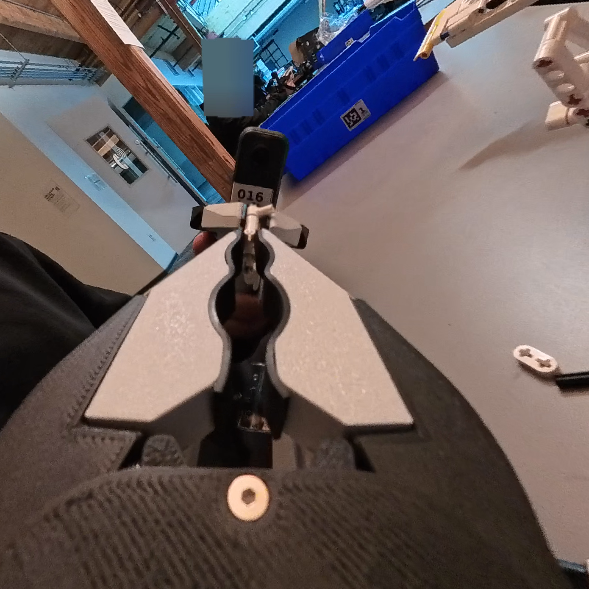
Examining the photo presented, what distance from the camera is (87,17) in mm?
1462

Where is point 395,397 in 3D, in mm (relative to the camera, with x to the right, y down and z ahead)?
(19, 20, 74)

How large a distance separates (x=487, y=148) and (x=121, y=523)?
334mm

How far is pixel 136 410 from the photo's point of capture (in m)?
0.065

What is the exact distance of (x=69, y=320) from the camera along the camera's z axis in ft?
1.073

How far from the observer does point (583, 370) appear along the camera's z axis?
144 millimetres

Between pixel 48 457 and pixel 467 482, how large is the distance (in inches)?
2.75

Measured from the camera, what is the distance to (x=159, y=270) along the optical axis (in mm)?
4269

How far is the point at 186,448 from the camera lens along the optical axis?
3.01 inches

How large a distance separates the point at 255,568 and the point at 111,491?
0.023 m

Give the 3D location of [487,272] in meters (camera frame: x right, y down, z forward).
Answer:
(0.102, -0.014, 0.201)

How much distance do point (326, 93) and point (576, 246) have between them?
43.7 centimetres

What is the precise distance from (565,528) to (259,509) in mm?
111

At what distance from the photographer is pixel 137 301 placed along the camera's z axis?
0.290ft

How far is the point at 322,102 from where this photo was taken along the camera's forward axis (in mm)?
507

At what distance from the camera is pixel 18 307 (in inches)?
11.14

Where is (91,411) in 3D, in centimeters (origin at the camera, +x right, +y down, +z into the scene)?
(-3.9, 2.2, 6.3)
